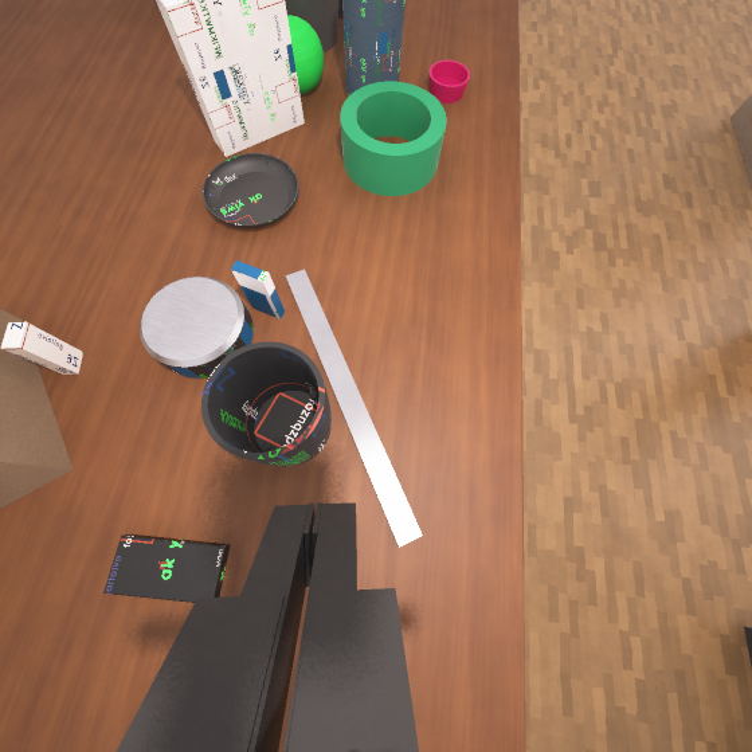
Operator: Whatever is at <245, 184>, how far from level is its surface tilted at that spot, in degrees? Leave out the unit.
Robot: 0
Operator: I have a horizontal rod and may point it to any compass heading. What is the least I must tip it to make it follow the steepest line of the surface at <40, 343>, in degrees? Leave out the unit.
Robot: 90
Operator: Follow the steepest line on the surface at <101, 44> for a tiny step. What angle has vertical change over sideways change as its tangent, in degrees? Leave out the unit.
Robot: 0
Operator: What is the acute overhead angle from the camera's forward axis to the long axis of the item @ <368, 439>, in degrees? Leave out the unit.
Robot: 29
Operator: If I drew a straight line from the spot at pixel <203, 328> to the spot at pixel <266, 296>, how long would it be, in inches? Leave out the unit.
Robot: 2
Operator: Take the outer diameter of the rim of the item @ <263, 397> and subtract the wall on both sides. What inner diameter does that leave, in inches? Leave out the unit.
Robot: 3
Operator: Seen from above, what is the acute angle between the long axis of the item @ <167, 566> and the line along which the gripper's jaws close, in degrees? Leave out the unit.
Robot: 8
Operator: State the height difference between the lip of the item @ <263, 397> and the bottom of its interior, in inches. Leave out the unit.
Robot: 3
